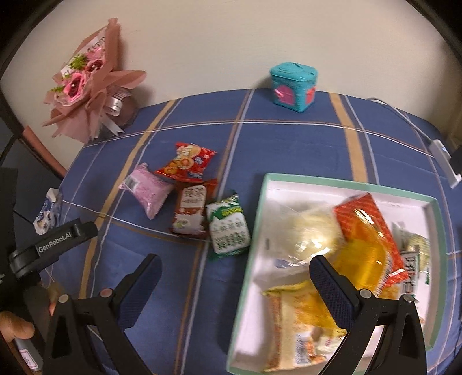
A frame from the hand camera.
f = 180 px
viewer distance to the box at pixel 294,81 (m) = 0.246
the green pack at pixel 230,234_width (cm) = 4.1
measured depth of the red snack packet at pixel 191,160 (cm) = 24.2
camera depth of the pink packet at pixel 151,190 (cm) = 24.1
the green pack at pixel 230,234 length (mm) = 64
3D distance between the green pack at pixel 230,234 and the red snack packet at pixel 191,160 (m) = 0.122
